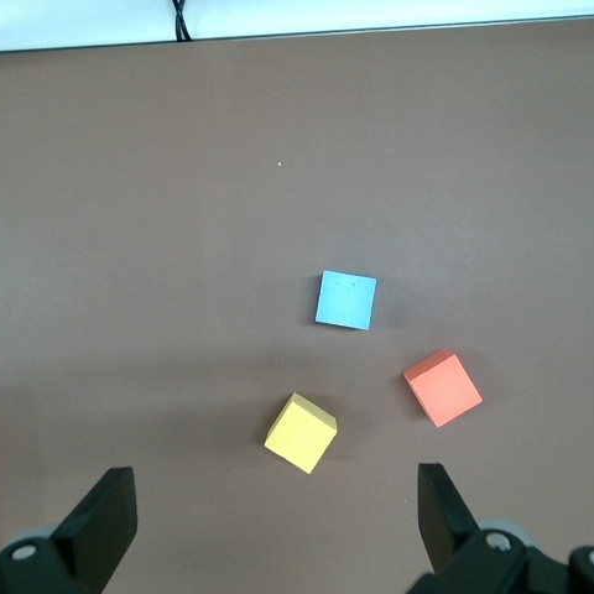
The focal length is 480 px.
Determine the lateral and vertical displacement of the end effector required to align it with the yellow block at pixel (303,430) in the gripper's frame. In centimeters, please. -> Right by 0.9 cm, down by 13.2 cm.
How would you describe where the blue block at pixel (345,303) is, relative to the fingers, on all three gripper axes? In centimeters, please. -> Right by 5.6 cm, up by 1.0 cm, forward by 38.3 cm.
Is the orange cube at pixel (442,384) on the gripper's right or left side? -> Right.
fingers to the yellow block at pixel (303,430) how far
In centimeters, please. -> Approx. 38.9 cm.
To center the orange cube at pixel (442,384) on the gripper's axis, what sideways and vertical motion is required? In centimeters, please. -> Right by 16.7 cm, down by 8.2 cm.
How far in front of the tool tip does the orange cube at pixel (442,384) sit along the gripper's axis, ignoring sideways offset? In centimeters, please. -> Approx. 37.6 cm.
